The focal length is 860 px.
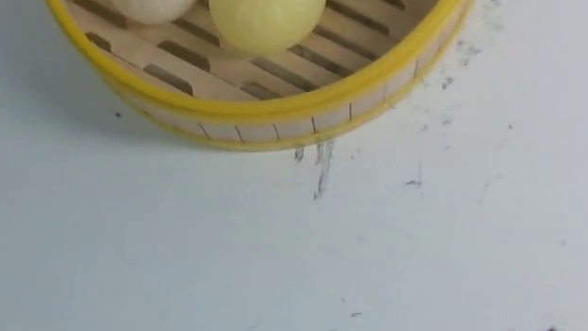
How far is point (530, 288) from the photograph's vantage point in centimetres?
42.1

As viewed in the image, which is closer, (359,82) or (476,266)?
(359,82)

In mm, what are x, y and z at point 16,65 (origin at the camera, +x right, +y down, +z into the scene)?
(-159, -58, 483)

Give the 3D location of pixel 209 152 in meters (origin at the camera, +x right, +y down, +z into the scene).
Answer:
(-0.045, -0.007, 0.455)

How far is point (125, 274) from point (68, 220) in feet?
0.148

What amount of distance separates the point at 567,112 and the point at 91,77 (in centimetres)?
24.8

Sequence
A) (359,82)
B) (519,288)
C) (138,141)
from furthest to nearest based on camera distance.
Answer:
(138,141), (519,288), (359,82)

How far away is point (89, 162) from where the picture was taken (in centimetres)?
46.3

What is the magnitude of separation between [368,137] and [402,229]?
0.050 m

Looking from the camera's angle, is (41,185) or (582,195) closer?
(582,195)

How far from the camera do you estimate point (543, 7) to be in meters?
0.453

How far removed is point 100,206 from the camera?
45.6 centimetres

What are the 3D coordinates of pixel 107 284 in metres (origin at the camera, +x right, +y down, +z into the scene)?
(-0.098, 0.063, 0.444)

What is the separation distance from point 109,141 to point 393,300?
0.173 m

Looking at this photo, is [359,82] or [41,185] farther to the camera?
[41,185]

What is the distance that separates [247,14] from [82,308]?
0.574 ft

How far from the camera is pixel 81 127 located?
469mm

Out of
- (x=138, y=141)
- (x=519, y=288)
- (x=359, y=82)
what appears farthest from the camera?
(x=138, y=141)

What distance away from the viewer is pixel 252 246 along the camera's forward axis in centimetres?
44.0

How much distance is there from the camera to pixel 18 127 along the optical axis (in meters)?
0.473

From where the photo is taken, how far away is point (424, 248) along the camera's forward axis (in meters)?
0.431

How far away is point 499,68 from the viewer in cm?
44.8

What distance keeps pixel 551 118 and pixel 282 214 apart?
0.455ft
